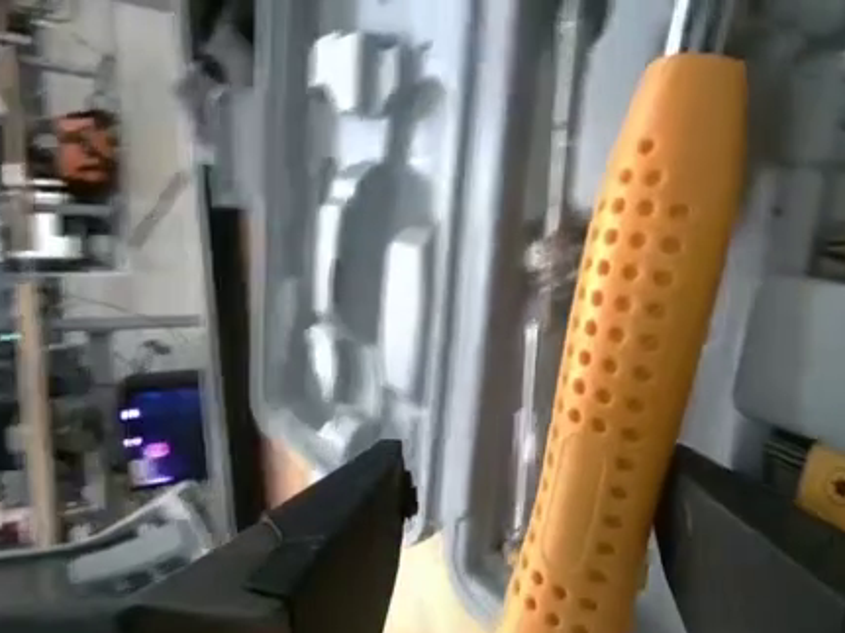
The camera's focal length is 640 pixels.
right of the claw: the yellow screwdriver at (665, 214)? Answer yes or no.
yes
In its own camera frame, must the tool tip rise or drop to point straight at the yellow screwdriver?
up
